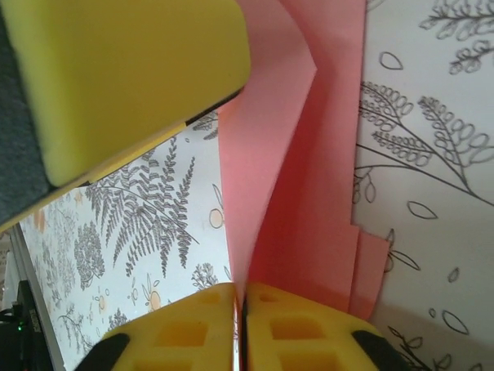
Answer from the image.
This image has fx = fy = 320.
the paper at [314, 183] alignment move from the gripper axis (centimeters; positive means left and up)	(-2, 3)
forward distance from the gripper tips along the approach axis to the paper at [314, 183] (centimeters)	1
